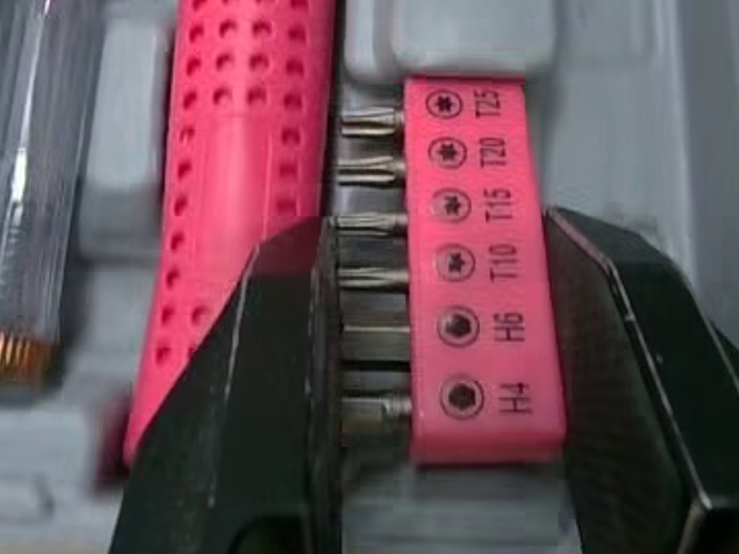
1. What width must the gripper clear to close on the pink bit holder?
1.6 cm
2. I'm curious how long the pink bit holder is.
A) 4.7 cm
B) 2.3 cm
A)
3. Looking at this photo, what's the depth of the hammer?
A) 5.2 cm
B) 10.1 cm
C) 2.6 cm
B)
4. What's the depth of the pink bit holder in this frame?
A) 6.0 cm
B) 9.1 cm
B)
